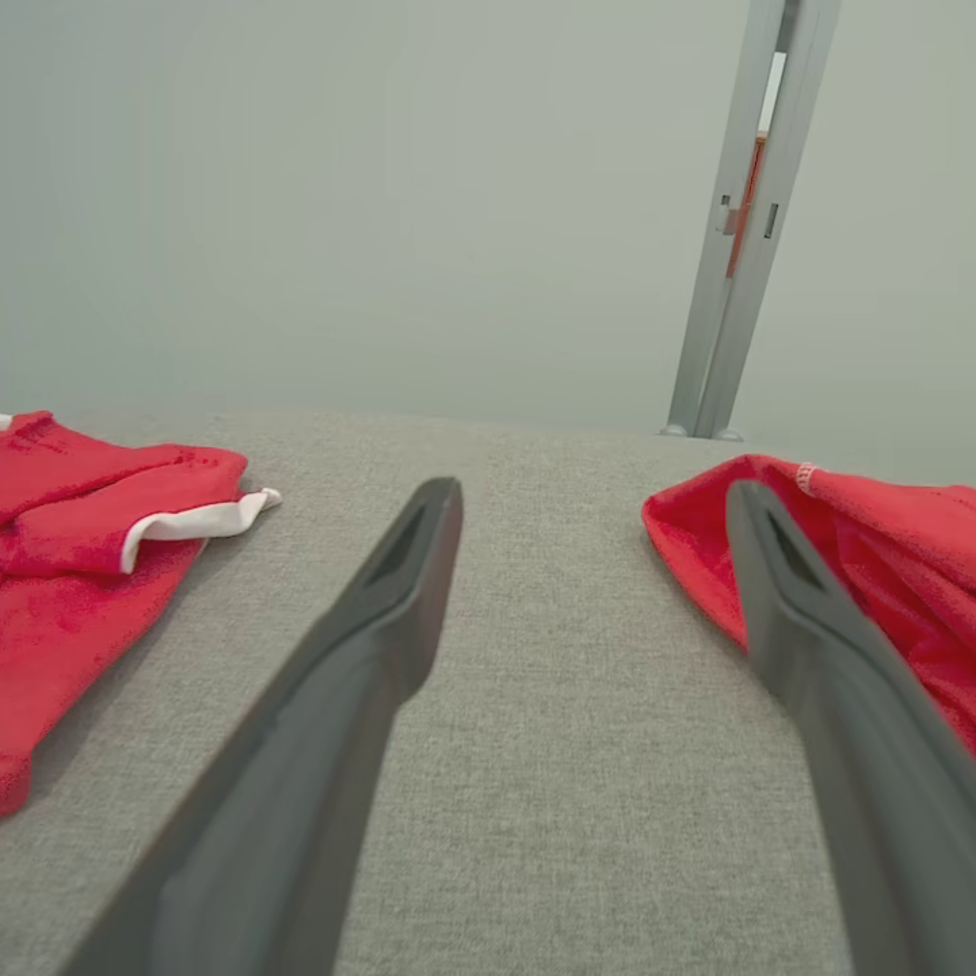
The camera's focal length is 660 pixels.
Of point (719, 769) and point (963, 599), point (963, 599) is higher.
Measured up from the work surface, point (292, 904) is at 0.14 m.
